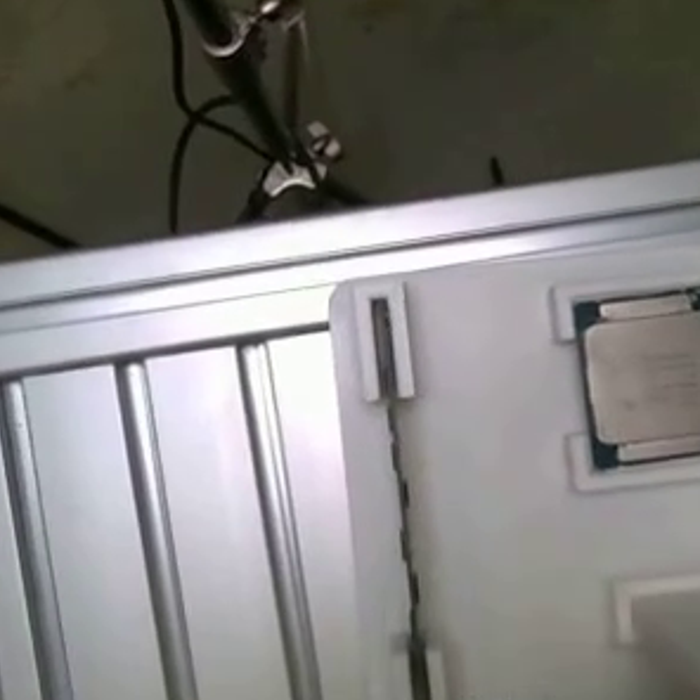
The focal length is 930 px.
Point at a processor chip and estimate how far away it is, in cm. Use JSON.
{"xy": [649, 351], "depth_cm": 28.6}
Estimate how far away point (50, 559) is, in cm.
29.9
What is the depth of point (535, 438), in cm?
29.6
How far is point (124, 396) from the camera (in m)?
0.302
